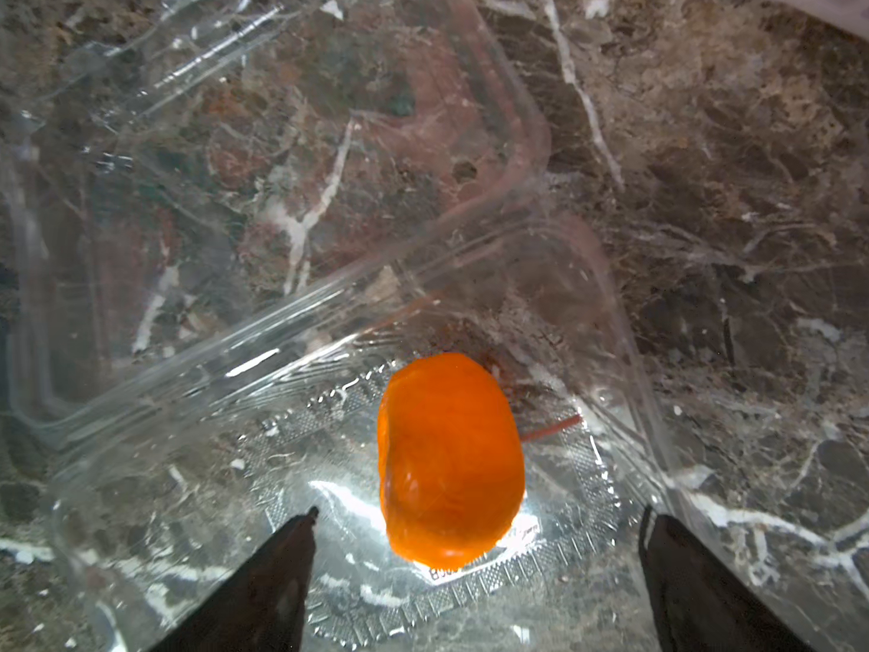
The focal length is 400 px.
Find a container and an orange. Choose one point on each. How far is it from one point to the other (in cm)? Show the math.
Container: pixel (315, 112), depth ≈ 15.7 cm
Orange: pixel (449, 449), depth ≈ 10.9 cm
Difference across the image ≈ 12.2 cm
Depth difference = 15.7 − 10.9 = 4.8 cm
Distance = √(difference across the image² + depth difference²) = √(12.2² + 4.8²) = 13.1 cm
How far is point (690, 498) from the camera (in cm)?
15.2
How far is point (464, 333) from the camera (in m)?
0.16
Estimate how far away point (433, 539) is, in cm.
10.8
